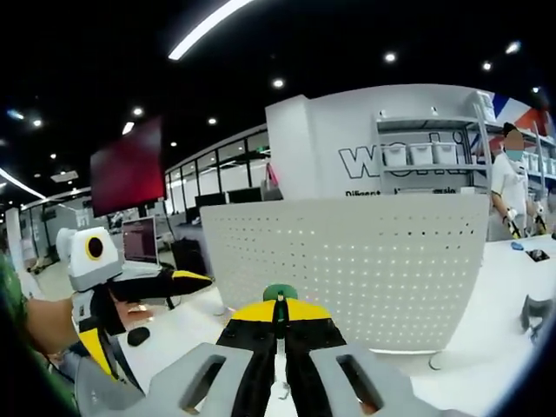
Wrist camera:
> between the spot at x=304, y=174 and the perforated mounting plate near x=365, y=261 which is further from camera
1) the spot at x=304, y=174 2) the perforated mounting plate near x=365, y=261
1) the spot at x=304, y=174
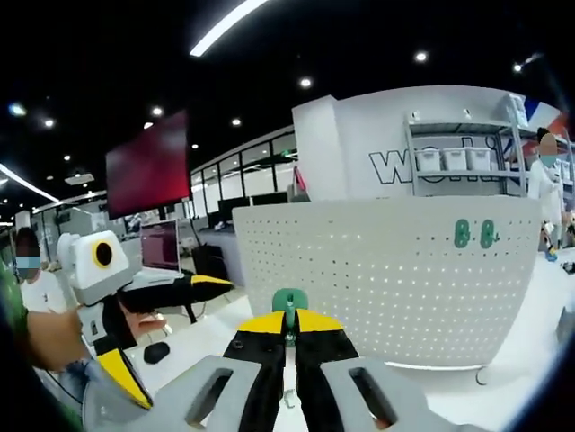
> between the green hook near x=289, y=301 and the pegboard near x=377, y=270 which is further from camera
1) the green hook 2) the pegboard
2) the pegboard
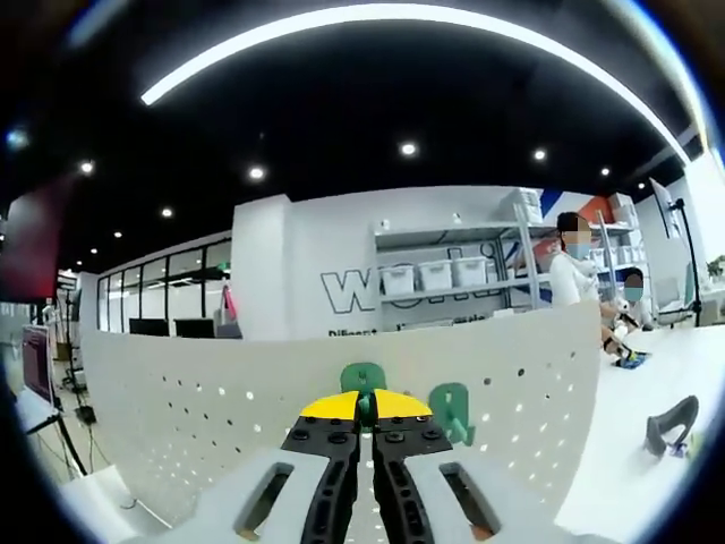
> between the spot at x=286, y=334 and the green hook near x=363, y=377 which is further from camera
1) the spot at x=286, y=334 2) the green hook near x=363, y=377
1) the spot at x=286, y=334
